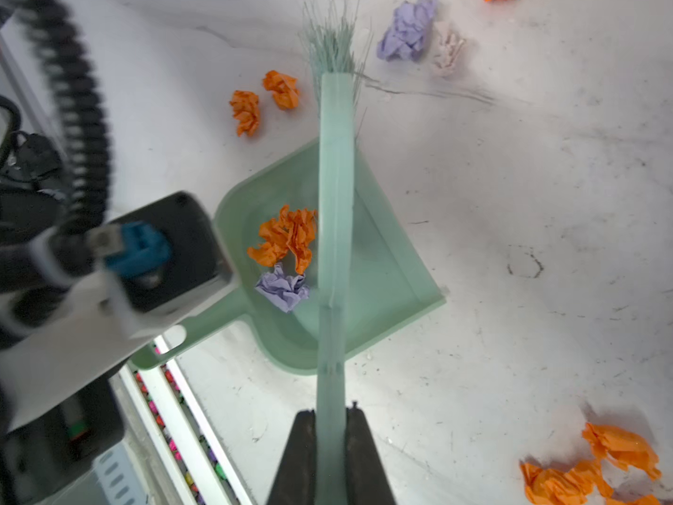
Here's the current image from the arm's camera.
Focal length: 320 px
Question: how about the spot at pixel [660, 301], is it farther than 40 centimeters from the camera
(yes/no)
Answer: no

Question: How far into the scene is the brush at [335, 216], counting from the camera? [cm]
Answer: ~9.6 centimeters

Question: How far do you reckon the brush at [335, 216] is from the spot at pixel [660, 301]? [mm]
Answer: ~226 millimeters

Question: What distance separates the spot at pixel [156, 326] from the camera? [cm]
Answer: ~10.4 centimeters

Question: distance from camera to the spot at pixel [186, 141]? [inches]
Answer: ~11.3 inches

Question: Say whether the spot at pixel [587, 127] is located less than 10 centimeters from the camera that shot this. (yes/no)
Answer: no

